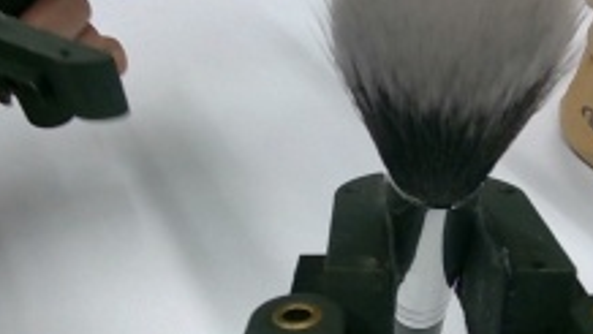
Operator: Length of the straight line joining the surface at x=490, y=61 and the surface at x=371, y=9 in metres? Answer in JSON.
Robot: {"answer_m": 0.016}
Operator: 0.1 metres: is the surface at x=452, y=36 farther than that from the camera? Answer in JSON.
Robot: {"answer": false}
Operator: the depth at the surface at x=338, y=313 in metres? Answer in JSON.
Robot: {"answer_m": 0.070}
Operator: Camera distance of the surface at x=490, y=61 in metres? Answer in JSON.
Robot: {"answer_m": 0.069}
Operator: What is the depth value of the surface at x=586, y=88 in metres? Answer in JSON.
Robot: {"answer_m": 0.252}
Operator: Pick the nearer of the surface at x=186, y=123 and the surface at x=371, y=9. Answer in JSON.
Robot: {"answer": "surface at x=371, y=9"}
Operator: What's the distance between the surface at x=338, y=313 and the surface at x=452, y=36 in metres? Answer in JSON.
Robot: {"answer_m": 0.036}
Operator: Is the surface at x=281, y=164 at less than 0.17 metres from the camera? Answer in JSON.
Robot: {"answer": false}
